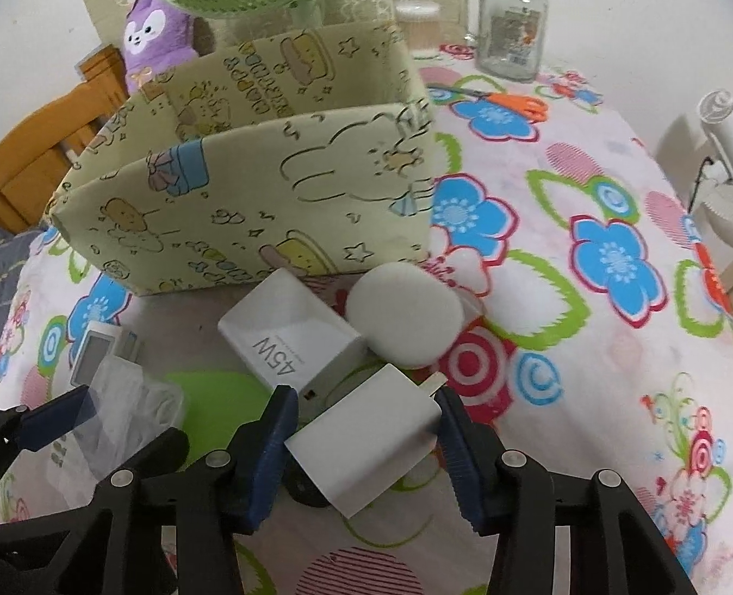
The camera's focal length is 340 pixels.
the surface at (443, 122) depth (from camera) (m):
0.25
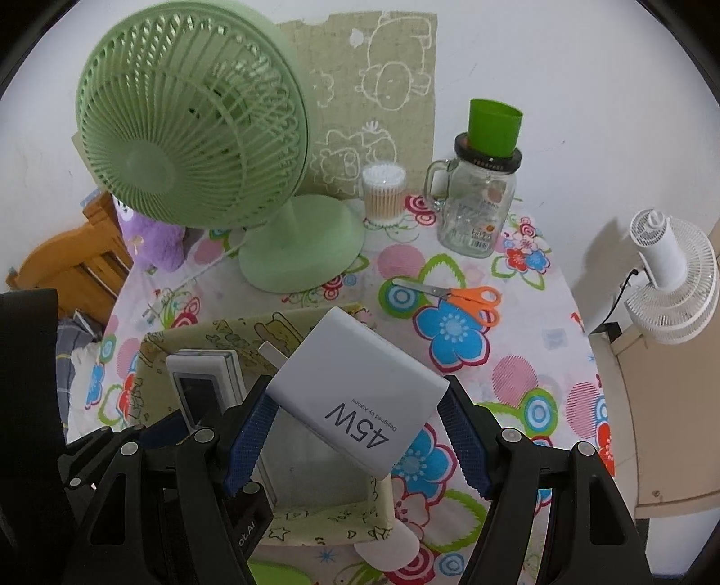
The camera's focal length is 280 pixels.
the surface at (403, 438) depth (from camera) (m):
0.09
